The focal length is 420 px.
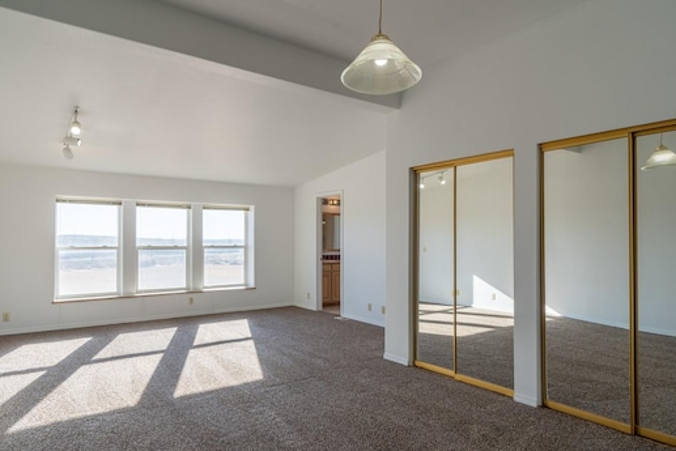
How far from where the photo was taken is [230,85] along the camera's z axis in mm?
3911

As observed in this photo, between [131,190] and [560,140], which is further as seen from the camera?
[131,190]

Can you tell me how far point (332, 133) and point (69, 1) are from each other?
333 centimetres

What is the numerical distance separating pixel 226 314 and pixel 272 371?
3354mm

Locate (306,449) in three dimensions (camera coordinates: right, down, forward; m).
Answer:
(-0.20, 1.41, 2.58)

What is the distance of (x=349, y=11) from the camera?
3.05 metres

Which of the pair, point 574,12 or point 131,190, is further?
point 131,190

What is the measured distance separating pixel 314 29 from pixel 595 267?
9.34 ft

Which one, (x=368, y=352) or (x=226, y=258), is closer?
(x=368, y=352)

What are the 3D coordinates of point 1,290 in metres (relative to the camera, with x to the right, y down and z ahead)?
(-4.56, 0.89, 5.67)

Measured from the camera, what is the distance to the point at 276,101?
14.3 ft

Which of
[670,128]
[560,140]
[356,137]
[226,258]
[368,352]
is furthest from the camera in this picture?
[226,258]

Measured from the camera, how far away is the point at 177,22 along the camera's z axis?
3.00 meters

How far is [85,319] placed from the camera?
20.5ft

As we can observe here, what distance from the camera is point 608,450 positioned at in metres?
2.55

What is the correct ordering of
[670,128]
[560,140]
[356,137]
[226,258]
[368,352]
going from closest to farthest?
1. [670,128]
2. [560,140]
3. [368,352]
4. [356,137]
5. [226,258]

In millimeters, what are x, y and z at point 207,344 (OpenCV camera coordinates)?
(-1635, 1493, 5187)

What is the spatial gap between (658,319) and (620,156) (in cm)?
117

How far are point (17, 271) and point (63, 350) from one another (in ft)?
5.53

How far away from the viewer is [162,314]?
22.5 feet

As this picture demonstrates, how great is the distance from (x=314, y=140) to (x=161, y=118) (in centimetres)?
197

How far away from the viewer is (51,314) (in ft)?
19.7

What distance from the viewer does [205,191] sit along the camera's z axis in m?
7.38
